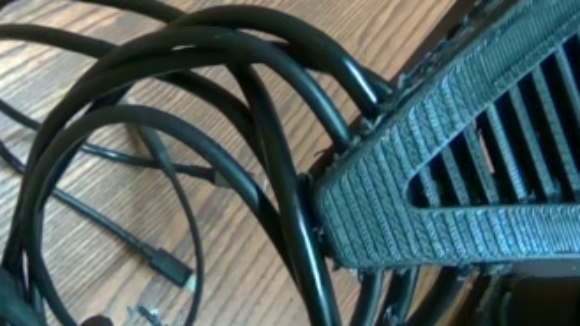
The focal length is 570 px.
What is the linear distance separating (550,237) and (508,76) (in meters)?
0.028

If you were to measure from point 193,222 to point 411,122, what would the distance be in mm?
250

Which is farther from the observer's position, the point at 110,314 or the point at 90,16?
the point at 90,16

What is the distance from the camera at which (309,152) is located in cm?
38.9

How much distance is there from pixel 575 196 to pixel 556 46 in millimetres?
26

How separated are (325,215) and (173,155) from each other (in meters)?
0.248

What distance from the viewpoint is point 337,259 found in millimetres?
97

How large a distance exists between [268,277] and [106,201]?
0.109 m

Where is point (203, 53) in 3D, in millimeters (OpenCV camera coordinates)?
(-16, -20, 105)

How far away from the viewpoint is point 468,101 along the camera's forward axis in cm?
9.5

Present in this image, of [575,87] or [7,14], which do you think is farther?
[7,14]

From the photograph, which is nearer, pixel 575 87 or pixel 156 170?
pixel 575 87

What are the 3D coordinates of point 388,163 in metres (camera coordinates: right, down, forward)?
(0.016, 0.000, 0.095)

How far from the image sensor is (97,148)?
0.305m

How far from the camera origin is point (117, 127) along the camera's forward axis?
0.316 m

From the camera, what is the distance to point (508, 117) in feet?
0.325

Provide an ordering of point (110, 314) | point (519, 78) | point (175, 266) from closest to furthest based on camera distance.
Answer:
point (519, 78) < point (110, 314) < point (175, 266)

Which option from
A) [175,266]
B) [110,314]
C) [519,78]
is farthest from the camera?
[175,266]

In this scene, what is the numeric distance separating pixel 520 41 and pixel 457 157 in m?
0.021

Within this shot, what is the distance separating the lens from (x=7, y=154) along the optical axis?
276 mm

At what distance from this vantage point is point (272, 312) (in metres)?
0.349

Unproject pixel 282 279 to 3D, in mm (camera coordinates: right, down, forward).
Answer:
(-5, 72, 358)

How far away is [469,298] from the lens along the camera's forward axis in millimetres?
430
